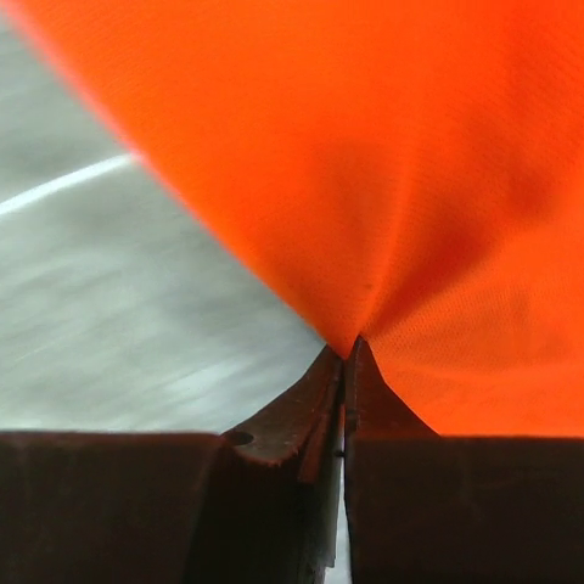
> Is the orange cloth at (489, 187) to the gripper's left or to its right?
right
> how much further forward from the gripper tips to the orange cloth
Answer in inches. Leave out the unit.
0.7
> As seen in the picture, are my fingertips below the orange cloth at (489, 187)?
yes
